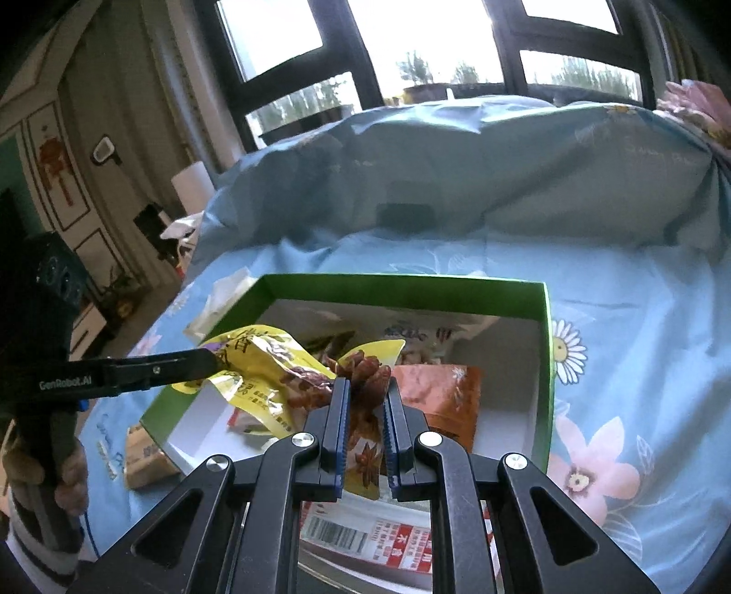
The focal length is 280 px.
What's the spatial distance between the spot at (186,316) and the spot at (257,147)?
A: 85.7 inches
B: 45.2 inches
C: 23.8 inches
B
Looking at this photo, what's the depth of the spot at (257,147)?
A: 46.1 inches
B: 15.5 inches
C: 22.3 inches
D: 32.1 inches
A
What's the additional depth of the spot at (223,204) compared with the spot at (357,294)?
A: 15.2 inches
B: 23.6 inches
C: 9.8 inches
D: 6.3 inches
A
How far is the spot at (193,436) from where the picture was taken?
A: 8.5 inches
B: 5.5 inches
A
